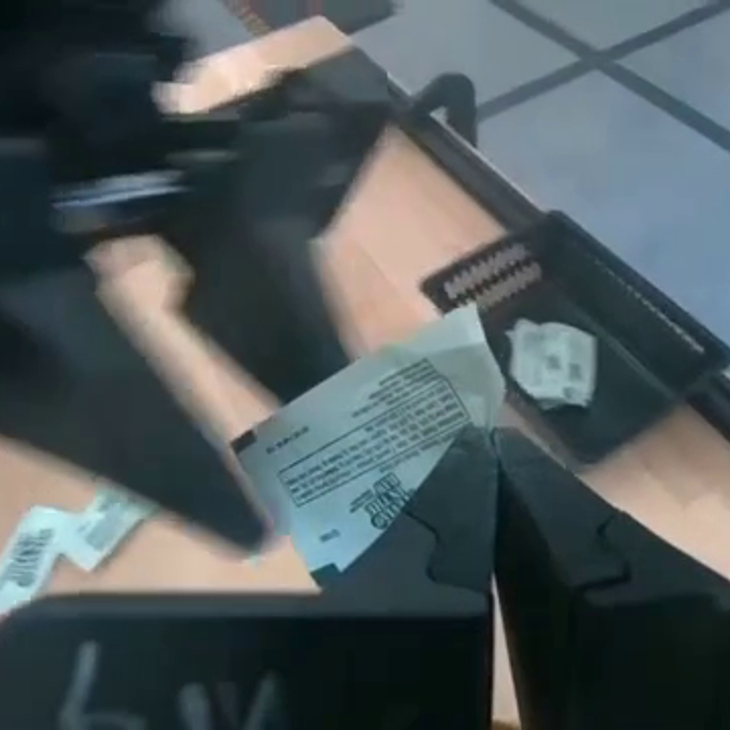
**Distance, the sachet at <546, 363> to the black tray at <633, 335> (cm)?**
Roughly 6.0 cm

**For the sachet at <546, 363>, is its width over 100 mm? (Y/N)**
N

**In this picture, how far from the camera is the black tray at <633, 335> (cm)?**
Roughly 41.6 cm

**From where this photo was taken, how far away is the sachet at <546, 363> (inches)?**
Roughly 16.2 in

